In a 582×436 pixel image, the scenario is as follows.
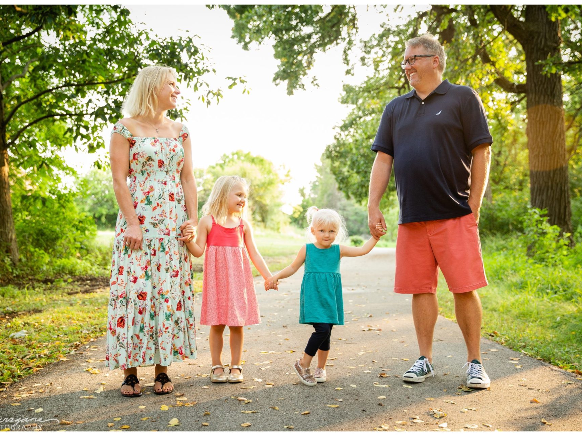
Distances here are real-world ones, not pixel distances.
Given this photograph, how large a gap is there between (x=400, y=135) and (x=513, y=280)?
5.58 m

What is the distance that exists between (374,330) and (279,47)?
1206 cm

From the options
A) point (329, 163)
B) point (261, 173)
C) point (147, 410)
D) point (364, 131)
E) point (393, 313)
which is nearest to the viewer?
point (147, 410)

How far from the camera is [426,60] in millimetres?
3930

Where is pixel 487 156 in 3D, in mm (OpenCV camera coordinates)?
(1399, -437, 3837)

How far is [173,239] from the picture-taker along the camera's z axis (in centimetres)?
377

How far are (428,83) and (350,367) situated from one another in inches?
89.9

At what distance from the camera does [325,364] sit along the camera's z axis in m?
4.00

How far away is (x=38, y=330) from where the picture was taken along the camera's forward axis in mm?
5896

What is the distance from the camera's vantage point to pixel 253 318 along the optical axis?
3988 mm

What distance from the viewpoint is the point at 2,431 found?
295 centimetres

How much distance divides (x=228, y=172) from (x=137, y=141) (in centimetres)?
4246

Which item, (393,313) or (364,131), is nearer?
(393,313)

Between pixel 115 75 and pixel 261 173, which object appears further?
pixel 261 173

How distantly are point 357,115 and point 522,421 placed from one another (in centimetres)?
1743

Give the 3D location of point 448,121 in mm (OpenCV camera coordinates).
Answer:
(1119, -686, 3821)

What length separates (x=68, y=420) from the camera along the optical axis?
3097 mm

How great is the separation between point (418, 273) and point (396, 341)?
1.57 meters

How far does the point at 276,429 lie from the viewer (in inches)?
118

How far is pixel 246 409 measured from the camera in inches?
129

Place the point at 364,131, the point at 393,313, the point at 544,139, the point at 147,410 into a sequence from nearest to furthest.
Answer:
the point at 147,410
the point at 393,313
the point at 544,139
the point at 364,131

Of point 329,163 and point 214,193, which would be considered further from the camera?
point 329,163

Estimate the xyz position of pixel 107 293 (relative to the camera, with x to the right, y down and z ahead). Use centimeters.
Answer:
(-315, 130, 921)
